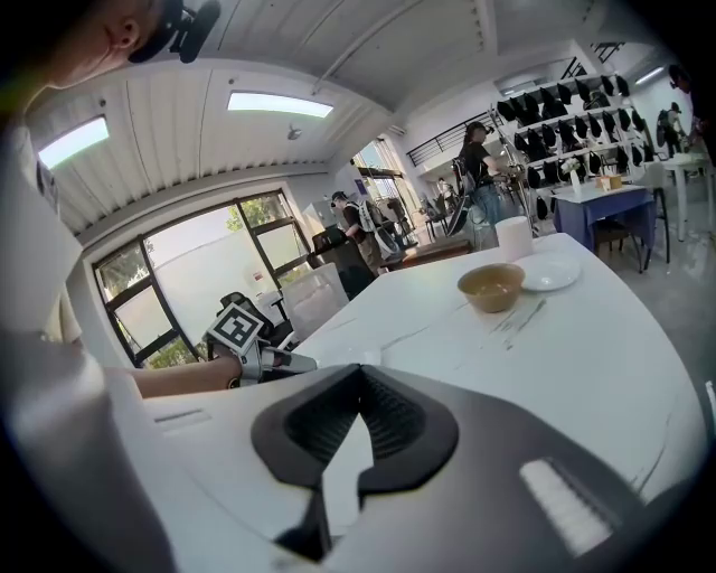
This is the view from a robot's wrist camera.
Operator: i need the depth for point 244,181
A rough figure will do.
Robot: I'd say 2.27 m.
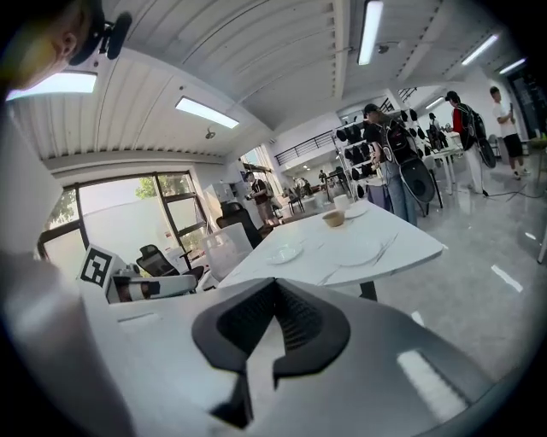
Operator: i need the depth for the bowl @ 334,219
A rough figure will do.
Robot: I'd say 0.56 m.
